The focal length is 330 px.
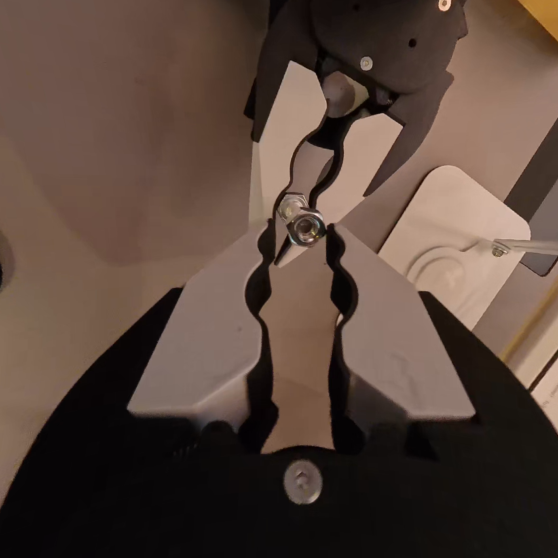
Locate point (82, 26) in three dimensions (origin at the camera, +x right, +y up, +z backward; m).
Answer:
(-0.148, 0.193, -0.247)

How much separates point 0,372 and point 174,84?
303 millimetres

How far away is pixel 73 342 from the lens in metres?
0.326

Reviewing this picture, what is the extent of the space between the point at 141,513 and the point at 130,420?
0.062 feet

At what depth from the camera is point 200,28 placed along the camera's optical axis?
256mm

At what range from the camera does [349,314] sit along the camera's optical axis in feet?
0.293

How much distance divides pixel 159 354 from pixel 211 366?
13 millimetres

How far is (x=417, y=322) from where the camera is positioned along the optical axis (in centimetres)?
8.3

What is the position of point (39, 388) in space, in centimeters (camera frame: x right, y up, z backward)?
(-22.4, -10.1, -33.6)

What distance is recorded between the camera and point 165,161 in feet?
0.937

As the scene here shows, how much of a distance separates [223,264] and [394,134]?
0.386ft

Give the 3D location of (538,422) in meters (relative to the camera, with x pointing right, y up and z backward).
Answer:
(0.050, -0.027, -0.060)

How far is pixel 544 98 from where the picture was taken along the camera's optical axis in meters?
0.315

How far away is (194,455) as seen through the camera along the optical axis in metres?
0.066

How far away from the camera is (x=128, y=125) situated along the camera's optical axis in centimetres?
27.3

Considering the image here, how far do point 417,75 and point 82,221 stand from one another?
11.05 inches

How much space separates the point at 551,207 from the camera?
359mm

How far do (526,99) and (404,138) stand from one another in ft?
0.901
